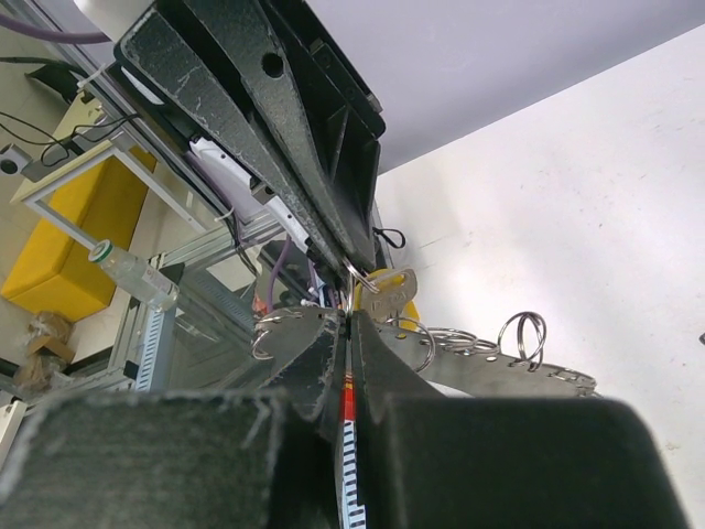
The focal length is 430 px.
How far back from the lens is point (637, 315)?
18.0 inches from the camera.

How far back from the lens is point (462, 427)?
1.3 inches from the camera.

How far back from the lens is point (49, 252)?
89.9 inches from the camera.

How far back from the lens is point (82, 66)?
24.4 inches from the camera.

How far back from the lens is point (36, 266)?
88.9 inches from the camera.

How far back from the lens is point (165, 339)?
31.7 inches from the camera.

